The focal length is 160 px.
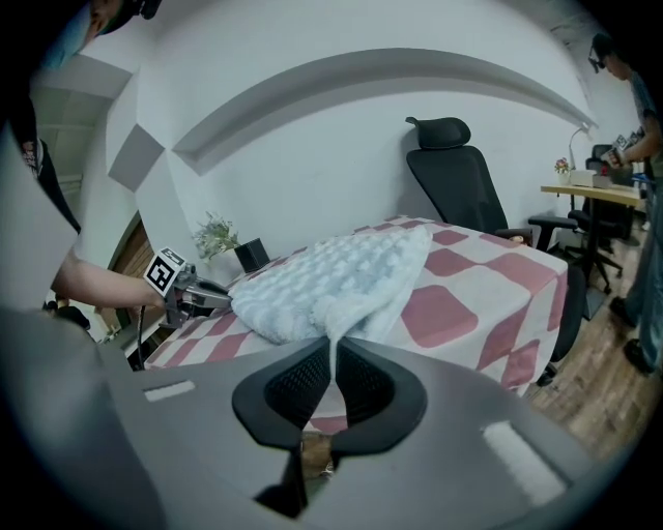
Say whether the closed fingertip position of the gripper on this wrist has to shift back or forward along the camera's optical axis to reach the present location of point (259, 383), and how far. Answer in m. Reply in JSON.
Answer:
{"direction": "back", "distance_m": 0.054}

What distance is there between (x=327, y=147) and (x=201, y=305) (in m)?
0.73

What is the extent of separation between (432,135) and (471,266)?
62.6cm

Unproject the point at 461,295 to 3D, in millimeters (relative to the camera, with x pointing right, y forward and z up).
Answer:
(137, 137, -36)

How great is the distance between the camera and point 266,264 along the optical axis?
655mm

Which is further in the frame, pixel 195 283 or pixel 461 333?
pixel 195 283

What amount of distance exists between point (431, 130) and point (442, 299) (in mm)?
698

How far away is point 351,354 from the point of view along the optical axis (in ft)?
0.27

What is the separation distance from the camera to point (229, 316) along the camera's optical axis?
0.969 feet

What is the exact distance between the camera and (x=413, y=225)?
426 mm

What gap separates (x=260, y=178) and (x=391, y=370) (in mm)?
825

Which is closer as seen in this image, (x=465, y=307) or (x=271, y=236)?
(x=465, y=307)

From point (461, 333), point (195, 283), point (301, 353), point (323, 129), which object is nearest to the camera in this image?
point (301, 353)

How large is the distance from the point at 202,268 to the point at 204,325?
460 mm

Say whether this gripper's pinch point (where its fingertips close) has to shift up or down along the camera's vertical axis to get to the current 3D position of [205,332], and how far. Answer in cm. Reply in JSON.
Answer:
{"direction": "down", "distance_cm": 9.7}

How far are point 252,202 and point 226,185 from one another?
0.18 meters

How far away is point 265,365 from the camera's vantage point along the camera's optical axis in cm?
6.6

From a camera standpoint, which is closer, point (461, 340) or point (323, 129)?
point (461, 340)

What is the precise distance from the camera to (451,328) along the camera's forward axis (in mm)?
111

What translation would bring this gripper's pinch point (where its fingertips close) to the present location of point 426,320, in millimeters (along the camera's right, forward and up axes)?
(96, 25, -3)

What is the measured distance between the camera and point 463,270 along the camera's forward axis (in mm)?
169

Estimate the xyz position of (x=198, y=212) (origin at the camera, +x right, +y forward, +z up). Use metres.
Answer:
(-0.652, 0.596, 0.239)

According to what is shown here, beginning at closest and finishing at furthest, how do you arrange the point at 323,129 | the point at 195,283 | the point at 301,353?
the point at 301,353, the point at 195,283, the point at 323,129

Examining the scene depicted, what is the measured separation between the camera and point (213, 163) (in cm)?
61.1

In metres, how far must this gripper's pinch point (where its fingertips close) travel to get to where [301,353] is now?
0.03

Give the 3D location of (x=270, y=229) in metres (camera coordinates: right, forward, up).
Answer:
(-0.308, 0.730, 0.162)

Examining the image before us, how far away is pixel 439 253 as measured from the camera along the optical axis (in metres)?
0.23
